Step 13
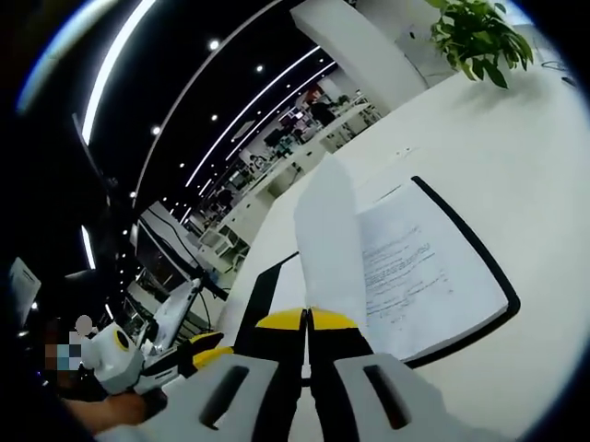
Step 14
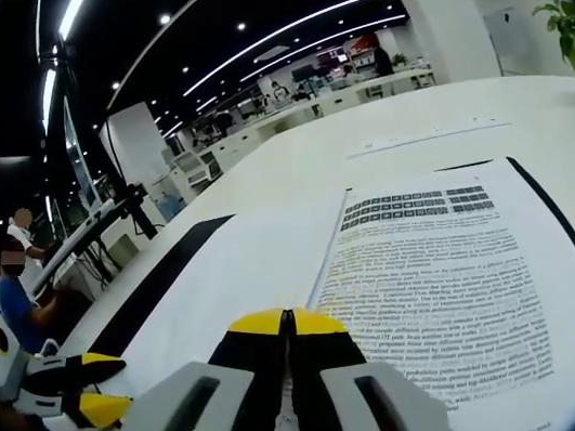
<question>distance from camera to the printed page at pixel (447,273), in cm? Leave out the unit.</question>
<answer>10.1</answer>
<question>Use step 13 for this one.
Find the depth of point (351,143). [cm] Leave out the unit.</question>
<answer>92.0</answer>
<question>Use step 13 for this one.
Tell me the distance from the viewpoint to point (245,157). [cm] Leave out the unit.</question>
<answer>569.9</answer>
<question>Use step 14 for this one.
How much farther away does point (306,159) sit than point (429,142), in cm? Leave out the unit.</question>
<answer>17.1</answer>
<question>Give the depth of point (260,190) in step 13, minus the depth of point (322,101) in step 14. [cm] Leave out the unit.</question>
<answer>67.2</answer>
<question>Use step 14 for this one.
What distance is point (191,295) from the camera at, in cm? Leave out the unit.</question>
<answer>20.6</answer>
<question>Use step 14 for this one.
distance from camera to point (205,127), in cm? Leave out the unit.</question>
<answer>484.7</answer>
